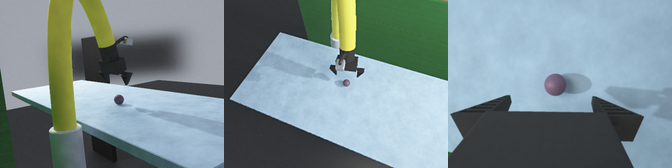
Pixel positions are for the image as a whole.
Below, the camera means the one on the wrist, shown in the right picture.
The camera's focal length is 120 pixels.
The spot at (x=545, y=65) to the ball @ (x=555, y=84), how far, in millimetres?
Approximately 55 mm
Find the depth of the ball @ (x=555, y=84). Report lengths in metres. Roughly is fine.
Approximately 0.19 m
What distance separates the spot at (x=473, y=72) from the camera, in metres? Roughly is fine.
Approximately 0.25 m
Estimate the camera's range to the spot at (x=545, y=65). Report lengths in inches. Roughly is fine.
Approximately 9 in
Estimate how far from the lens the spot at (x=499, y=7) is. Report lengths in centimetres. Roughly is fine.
Approximately 22 cm
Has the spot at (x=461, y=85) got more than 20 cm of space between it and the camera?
Yes
